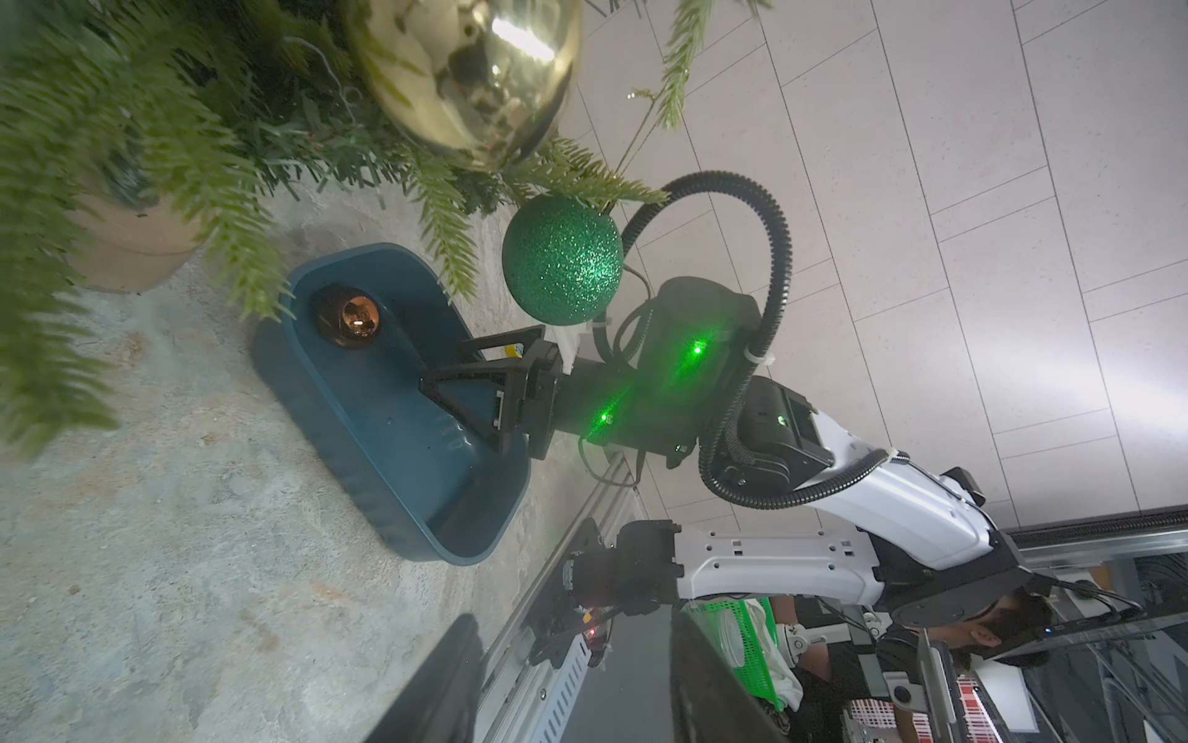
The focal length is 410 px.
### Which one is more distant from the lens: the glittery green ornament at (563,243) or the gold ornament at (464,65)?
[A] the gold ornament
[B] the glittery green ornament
B

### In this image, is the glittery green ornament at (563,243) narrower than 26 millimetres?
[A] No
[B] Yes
A

